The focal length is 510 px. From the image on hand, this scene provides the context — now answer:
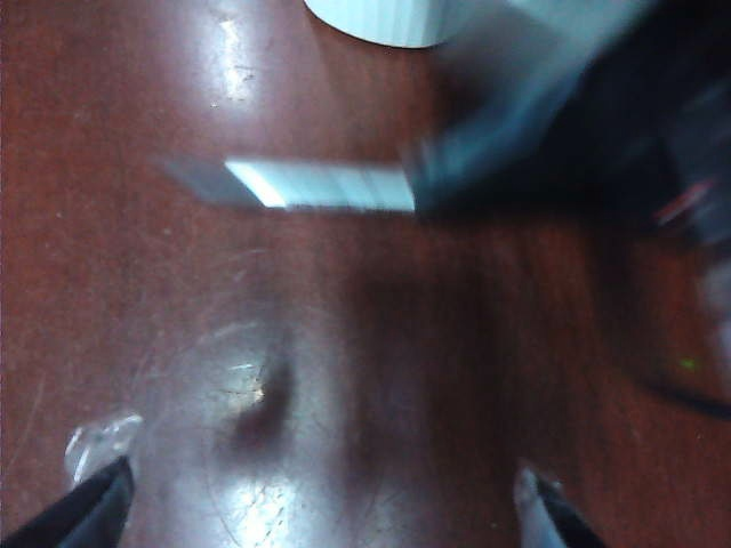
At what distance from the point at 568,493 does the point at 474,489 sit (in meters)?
0.04

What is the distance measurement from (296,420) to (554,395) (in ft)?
0.36

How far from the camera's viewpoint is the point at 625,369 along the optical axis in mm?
226

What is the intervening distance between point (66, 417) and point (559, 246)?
0.724ft

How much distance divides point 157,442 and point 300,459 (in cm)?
5.9

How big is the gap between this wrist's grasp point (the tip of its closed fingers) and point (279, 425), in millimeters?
107

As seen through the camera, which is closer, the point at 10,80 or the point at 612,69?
the point at 612,69

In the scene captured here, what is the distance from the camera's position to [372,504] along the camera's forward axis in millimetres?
212

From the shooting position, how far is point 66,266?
0.722 ft

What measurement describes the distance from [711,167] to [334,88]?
16.7 cm

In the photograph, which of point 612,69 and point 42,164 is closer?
point 612,69

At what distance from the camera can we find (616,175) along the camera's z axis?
13.3 centimetres

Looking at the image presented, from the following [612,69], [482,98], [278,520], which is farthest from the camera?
[482,98]

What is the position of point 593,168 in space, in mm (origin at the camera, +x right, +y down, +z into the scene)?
(56, -27, 132)

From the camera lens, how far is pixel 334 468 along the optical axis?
21.4 cm

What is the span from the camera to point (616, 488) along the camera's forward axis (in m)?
0.22

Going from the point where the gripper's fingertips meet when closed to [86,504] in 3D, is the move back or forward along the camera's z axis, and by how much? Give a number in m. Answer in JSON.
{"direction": "back", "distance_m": 0.020}

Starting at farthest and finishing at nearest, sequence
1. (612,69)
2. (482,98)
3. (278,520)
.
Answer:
1. (482,98)
2. (278,520)
3. (612,69)

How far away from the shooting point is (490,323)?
226 millimetres

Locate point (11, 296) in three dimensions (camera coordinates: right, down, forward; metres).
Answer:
(-0.152, 0.008, 0.217)

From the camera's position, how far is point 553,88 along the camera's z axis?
136mm

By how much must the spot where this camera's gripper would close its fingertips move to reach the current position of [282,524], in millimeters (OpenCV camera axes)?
(-26, 56, 96)

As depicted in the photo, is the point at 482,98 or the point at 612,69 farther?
the point at 482,98

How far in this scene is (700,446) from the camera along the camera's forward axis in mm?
222

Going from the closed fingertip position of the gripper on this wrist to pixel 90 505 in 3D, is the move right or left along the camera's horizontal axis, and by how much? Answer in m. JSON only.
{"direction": "left", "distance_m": 0.040}

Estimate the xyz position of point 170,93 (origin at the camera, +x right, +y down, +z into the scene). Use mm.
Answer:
(-91, -82, 232)

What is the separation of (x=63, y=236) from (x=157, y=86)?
0.255 feet
